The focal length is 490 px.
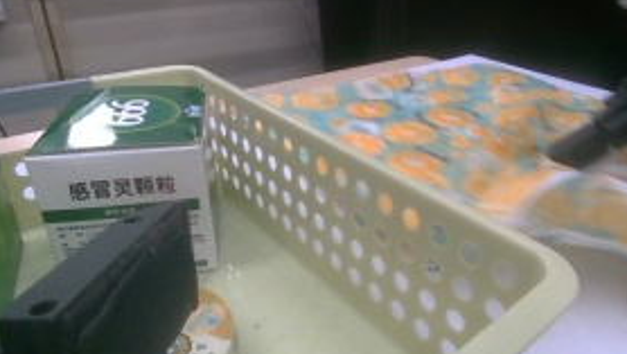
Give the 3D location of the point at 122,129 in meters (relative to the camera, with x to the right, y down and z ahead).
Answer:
(-0.093, -0.023, 0.254)

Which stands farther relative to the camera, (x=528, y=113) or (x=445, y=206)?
(x=528, y=113)

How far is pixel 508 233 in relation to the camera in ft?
0.53

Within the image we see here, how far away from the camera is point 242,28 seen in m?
1.64

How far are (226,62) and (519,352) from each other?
1632 mm

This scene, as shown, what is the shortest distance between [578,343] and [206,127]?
225mm

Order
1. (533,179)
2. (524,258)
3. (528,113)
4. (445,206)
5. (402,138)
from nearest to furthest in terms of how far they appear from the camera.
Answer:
(524,258) → (445,206) → (533,179) → (402,138) → (528,113)

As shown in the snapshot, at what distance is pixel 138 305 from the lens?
0.08 m

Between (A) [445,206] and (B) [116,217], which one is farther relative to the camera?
(B) [116,217]

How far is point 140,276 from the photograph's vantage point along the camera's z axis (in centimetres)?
8.0

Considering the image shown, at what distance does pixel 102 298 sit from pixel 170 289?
0.02 m

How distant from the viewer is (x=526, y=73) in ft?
2.02

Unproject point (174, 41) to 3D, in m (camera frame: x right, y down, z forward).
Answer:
(-0.415, -0.410, 1.546)

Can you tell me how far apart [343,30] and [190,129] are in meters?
1.42

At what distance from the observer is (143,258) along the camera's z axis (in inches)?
3.21

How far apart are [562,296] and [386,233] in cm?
8.6

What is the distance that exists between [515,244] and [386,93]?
0.39 m

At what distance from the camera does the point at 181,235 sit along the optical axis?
96 millimetres

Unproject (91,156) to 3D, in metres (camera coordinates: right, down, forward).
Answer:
(-0.100, -0.009, 0.234)

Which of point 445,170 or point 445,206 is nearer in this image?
point 445,206

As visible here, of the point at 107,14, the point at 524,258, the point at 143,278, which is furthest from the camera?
the point at 107,14

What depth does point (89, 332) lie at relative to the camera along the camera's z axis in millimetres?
66

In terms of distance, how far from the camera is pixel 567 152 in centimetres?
33.1
